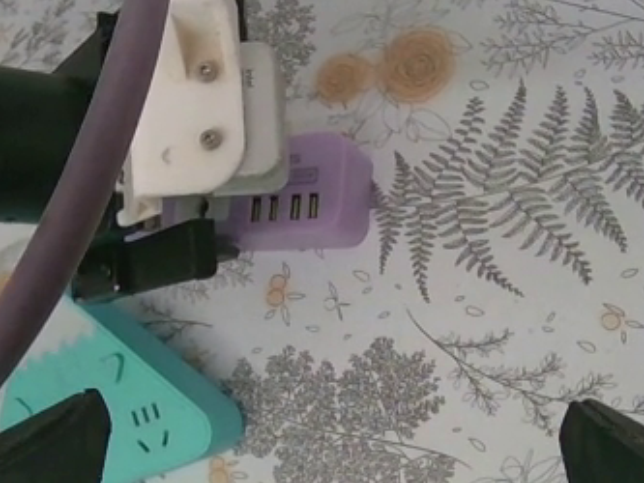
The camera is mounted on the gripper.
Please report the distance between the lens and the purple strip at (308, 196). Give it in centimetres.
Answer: 36.1 centimetres
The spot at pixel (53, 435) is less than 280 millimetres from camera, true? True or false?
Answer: true
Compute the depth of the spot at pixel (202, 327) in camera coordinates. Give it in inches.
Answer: 16.0 inches
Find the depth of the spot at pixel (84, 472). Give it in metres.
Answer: 0.135 metres
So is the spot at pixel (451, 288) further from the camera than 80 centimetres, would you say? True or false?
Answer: false
